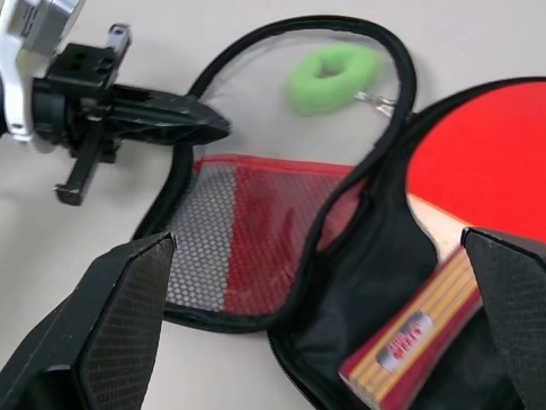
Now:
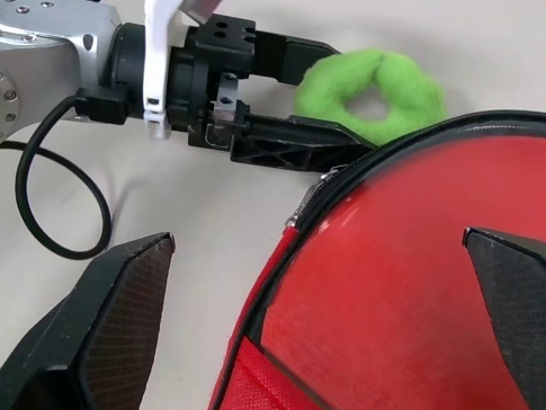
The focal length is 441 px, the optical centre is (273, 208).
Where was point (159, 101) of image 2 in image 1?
[22, 126]
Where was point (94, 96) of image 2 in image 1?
out of view
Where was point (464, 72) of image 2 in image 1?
[270, 119]
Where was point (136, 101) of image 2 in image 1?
[3, 126]
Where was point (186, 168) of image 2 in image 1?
[50, 179]
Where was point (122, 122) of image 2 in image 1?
out of view
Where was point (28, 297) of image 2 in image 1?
out of view
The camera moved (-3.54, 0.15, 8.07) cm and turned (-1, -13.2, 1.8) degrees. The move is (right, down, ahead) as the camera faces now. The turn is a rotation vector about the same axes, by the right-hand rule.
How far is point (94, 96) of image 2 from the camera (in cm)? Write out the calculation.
In image 1: out of view, so can't triangulate
Depth by eye ~ 20.4 cm
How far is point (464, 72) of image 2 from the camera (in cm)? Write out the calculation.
In image 1: (270, 119)
Lens distortion: small
Corrected for the turn = (270, 119) rotated by (1, 13.2, -1.8) degrees = (370, 107)
Parallax in x = 370 - 464 = -94 px
Pixels from centre = 370 - 273 = 97 px
Depth = (focal length * move right - pixels from centre * move ahead) / parallax = (441 * (-3.54) - 97 * 8.07) / (-94) = (-1561.14 - 782.79) / (-94) = -2343.93 / (-94) = 24.9 cm
